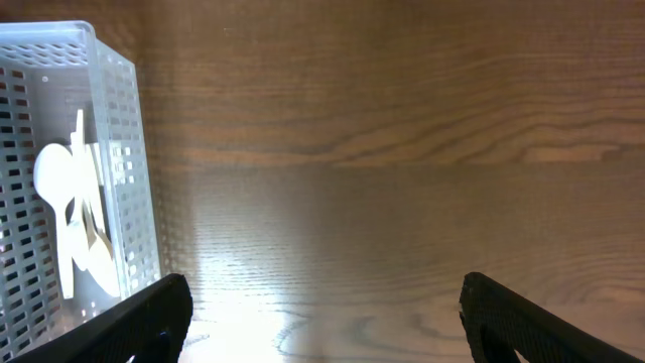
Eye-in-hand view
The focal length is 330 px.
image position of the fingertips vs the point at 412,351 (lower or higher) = higher
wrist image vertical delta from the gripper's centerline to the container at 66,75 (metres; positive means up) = +0.031
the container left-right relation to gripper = left
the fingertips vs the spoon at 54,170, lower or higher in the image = lower
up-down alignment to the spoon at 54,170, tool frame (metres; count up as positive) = -0.059
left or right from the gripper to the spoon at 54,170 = left
